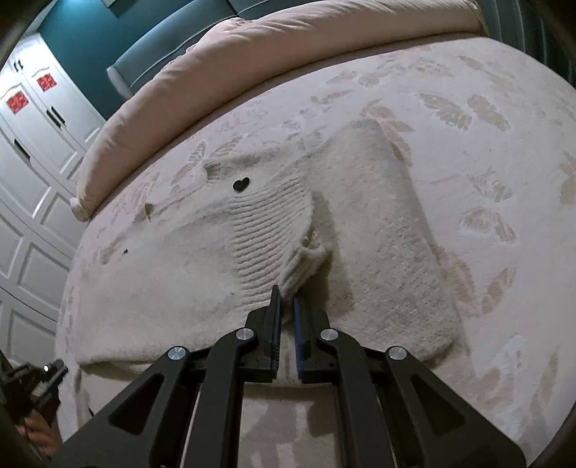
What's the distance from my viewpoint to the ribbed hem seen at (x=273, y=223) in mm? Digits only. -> 152
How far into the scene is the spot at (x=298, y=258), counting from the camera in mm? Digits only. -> 116
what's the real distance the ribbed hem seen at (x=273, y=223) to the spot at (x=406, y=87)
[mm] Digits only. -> 256
